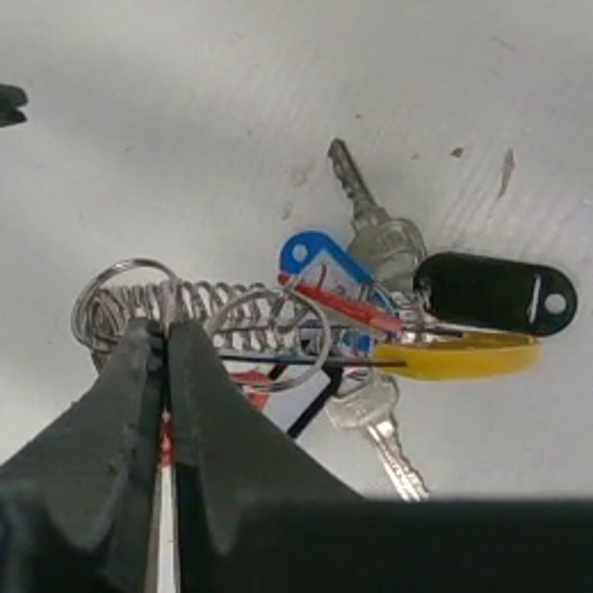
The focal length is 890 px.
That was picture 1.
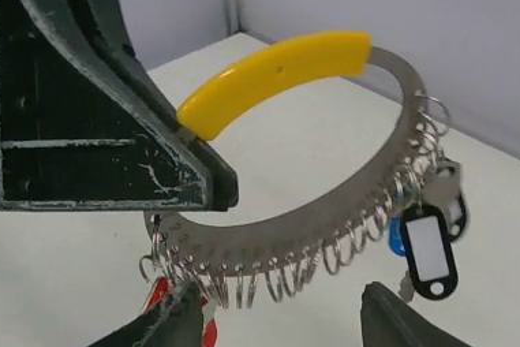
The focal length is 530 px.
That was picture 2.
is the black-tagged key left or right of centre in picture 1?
Right.
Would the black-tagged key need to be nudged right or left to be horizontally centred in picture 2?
Left.
